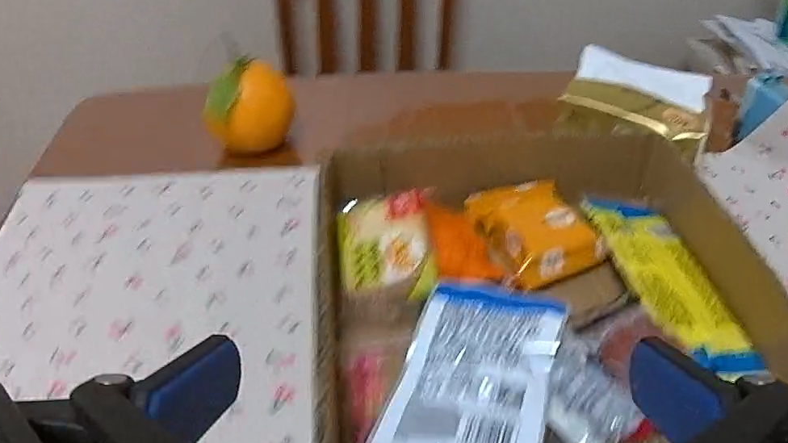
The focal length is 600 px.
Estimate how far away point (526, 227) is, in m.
0.384
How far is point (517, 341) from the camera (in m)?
0.294
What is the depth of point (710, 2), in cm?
132.3
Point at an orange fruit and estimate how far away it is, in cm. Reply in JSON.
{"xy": [250, 102], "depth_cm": 47.7}
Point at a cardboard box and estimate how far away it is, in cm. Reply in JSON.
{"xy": [641, 169], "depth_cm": 44.6}
